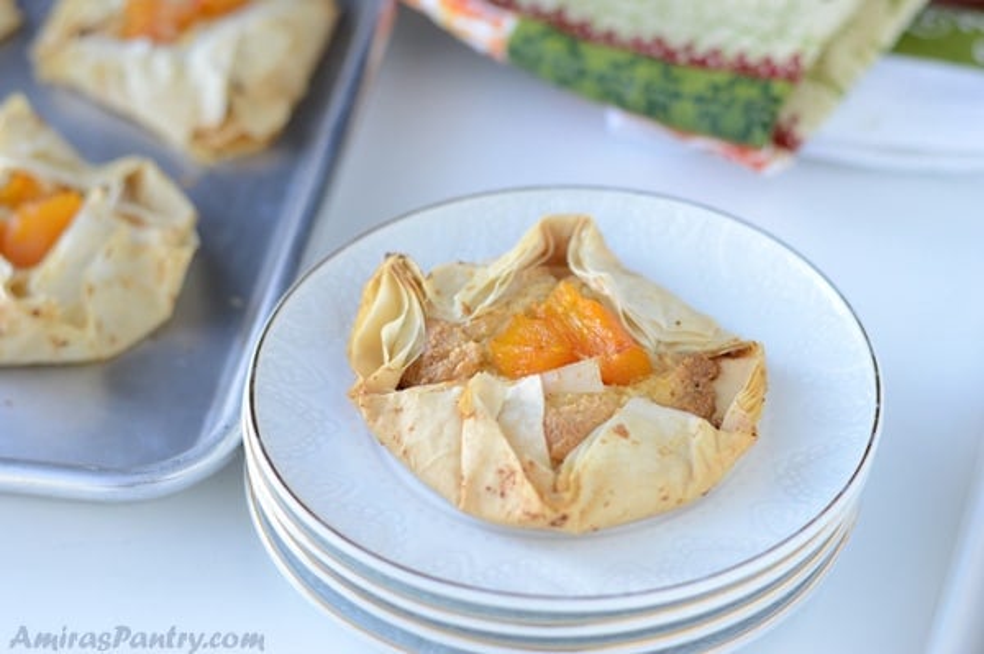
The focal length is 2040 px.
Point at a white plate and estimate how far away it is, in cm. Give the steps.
Pixel: (619, 558)
Edge pixels: (250, 425), (879, 400)
Size in the image = sqrt((879 - 250)^2 + (425 - 400)^2) = 629 px
True size: about 16.5 cm
Depth = focal length * true size / size in the image = 2040 * 16.5 / 629 = 53.5 cm
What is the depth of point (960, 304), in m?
0.660
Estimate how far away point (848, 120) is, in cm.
72.1
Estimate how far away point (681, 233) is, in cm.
60.8
